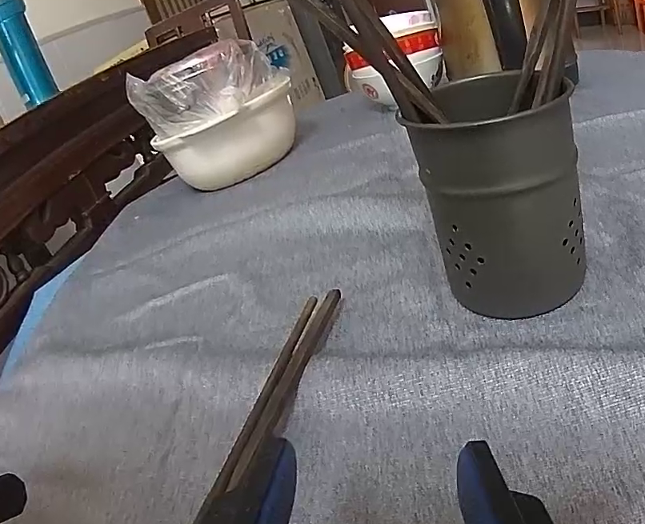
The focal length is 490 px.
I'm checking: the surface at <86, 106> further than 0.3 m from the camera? yes
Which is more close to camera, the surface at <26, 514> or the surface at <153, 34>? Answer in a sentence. The surface at <26, 514> is the nearer one.
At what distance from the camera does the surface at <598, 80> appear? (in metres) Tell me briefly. Around 0.48 m.
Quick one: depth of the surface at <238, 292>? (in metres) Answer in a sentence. The surface at <238, 292> sits about 0.34 m away.
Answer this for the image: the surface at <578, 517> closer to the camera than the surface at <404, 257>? yes
